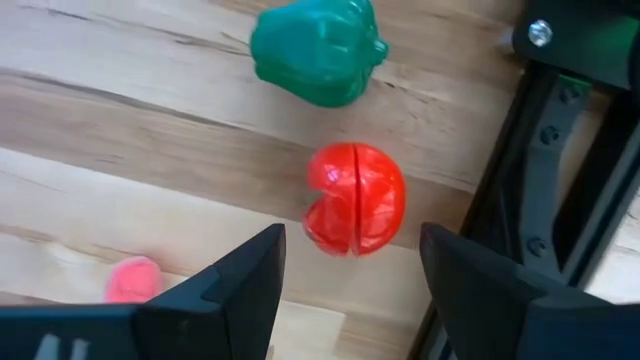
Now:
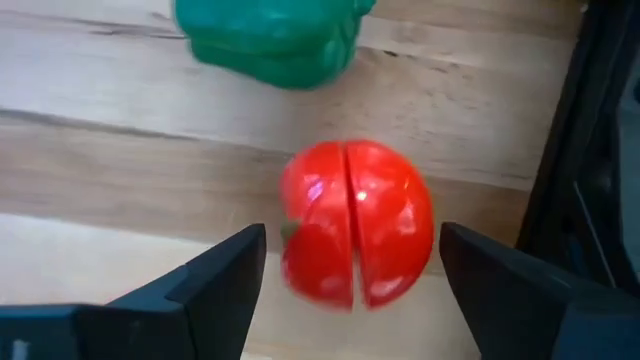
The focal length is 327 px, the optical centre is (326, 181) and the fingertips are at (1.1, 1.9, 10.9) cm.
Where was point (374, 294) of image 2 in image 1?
[362, 246]
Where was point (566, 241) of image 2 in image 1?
[490, 229]
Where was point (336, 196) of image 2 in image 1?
[345, 181]
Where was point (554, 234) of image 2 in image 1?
[484, 224]
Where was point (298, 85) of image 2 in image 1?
[327, 105]
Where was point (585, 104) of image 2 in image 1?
[513, 139]
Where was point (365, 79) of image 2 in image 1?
[370, 100]
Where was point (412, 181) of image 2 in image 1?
[396, 176]
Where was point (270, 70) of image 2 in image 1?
[310, 93]
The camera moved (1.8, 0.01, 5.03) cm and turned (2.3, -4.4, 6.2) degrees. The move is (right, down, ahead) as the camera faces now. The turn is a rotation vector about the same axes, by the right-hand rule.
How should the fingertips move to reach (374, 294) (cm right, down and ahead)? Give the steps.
In image 1: (362, 246)
Lens distortion: small
Without the rotation = (362, 246) rotated by (-2.3, 4.4, -6.2) degrees = (396, 255)
Disparity in y = 255 - 294 = -39 px
Pixels from centre = 255 - 181 = 74 px
Depth = (focal length × move down - pixels from centre × move ahead) / disparity = (327 × 0.01 - 74 × 5.03) / (-39) = (3.27 - 372.22) / (-39) = -368.95 / (-39) = 9.5 cm
Right of the camera = (x - centre x) × depth / focal length = (374 - 326) × 9.5 / 327 = 1.4 cm
Down from the camera = (y - centre y) × depth / focal length = (294 - 181) × 9.5 / 327 = 3.3 cm
Offset = (right, down, depth) - fingertips = (1.4, 3.3, 9.5) - (1.1, 1.9, 10.9) = (0.3, 1.4, -1.4) cm
Is that point where the fingertips would close? yes
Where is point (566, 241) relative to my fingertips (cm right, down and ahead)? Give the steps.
In image 1: (490, 229)
Lens distortion: small
Without the rotation = (490, 229) rotated by (-2.3, 4.4, -6.2) degrees = (529, 225)
Disparity in x = 529 - 566 = -37 px
Pixels from centre = 529 - 326 = 203 px
Depth = (focal length × move right - pixels from centre × move ahead) / disparity = (327 × 1.8 - 203 × 5.03) / (-37) = (588.6 - 1021.09) / (-37) = -432.49 / (-37) = 11.7 cm
Right of the camera = (x - centre x) × depth / focal length = (566 - 326) × 11.7 / 327 = 8.6 cm
Down from the camera = (y - centre y) × depth / focal length = (241 - 181) × 11.7 / 327 = 2.1 cm
Offset = (right, down, depth) - fingertips = (8.6, 2.1, 11.7) - (1.1, 1.9, 10.9) = (7.5, 0.2, 0.8) cm
Is that point where the fingertips would close? no
